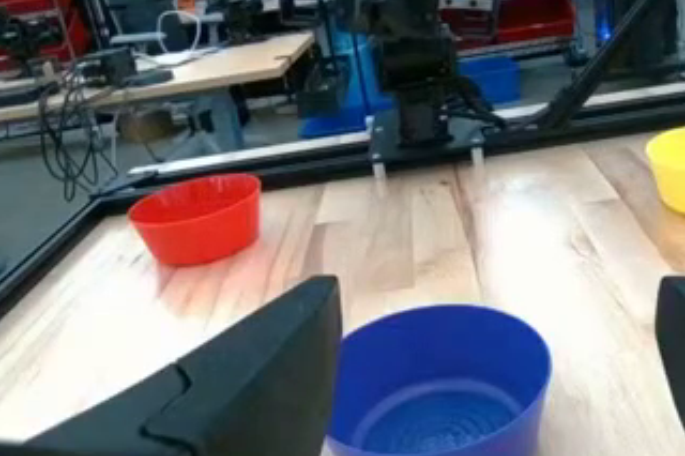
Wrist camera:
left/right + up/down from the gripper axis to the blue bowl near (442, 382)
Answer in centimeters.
left 1.0, down 17.7
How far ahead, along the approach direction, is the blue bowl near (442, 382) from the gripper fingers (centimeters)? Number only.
23.2
